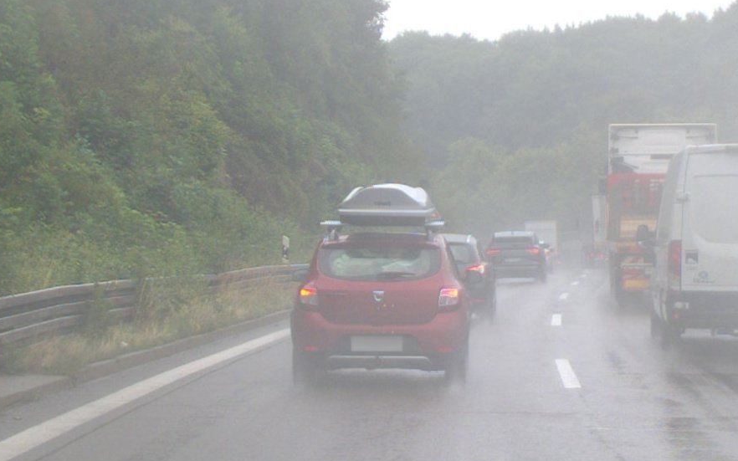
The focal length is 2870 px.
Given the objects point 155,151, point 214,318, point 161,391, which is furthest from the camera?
point 155,151

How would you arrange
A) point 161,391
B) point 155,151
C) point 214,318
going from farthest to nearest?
point 155,151
point 214,318
point 161,391

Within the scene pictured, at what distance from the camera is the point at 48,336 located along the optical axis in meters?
29.1

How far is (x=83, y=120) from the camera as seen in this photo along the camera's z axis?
54.8m

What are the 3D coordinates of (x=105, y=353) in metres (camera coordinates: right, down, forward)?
(-2.57, 1.19, 27.91)

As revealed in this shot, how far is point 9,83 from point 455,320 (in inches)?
1131

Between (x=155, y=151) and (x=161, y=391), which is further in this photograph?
(x=155, y=151)

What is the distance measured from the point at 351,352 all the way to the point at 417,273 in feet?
3.18

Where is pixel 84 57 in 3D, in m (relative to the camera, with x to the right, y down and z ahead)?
(-6.33, -3.82, 63.88)

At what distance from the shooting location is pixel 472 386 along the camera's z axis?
26677 millimetres

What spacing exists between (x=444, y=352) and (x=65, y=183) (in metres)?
24.6

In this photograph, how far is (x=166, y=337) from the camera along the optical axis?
33.2m

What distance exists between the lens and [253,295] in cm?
4560

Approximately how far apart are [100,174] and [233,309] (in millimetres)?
13057

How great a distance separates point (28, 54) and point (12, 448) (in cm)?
3555

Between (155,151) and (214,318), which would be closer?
(214,318)

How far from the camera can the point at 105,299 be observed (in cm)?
3299

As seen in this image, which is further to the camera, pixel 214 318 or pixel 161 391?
pixel 214 318

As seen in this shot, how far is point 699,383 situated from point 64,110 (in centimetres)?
2302

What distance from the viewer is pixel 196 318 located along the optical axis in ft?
121

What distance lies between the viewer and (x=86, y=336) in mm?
30167

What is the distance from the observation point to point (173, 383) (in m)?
27.6

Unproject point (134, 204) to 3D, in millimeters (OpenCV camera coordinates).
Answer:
(-4335, -473, 52996)
